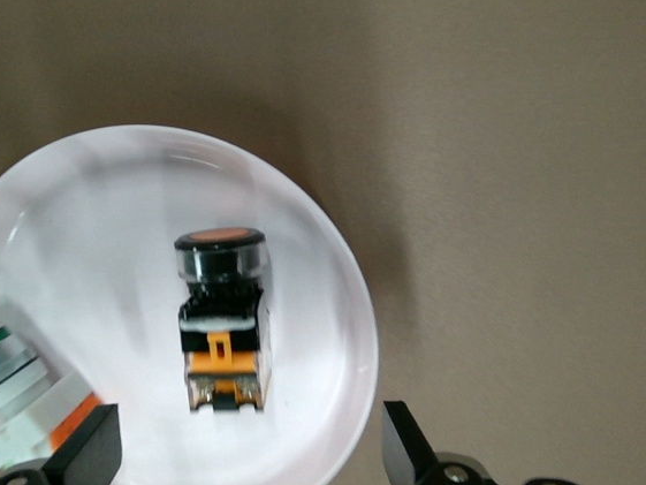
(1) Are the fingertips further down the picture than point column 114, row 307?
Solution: Yep.
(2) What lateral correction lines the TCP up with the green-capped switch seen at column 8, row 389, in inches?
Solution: Something like 4.1 in left.
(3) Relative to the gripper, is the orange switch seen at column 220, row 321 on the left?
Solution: yep
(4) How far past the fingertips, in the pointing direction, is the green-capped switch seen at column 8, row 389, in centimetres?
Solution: 2.3 cm or so.
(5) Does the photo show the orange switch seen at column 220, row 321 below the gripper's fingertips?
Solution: Nope.
